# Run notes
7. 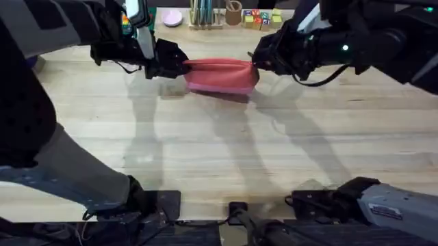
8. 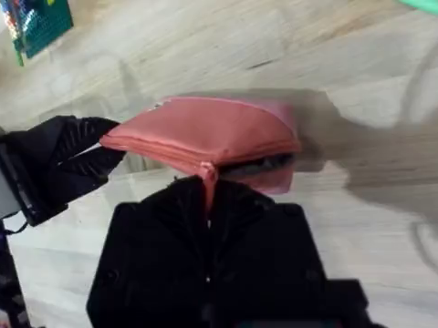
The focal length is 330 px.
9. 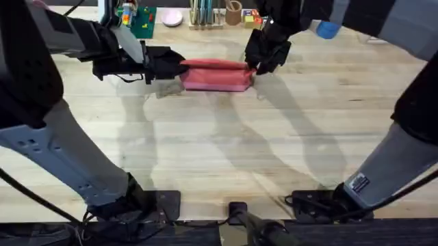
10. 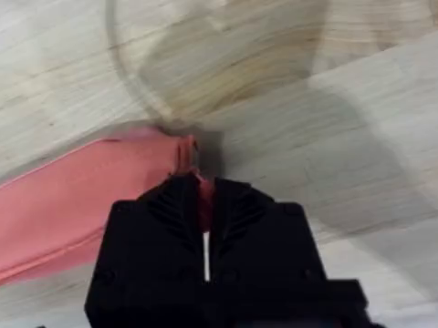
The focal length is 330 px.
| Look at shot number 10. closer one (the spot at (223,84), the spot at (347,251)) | the spot at (223,84) |
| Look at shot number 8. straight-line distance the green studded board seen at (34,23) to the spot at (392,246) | 62.7 centimeters |
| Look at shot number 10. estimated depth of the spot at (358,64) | 21.4 centimeters |
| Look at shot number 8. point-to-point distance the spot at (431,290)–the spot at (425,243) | 4.3 centimeters |
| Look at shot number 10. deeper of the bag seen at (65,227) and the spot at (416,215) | the spot at (416,215) |
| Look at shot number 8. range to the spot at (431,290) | 29.5 centimeters |
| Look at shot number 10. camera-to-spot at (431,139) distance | 23.4 centimeters |
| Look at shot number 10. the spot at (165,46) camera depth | 21.5 centimeters |
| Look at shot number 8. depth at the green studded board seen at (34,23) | 56.3 centimeters |
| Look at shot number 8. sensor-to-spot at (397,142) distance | 28.6 centimeters |
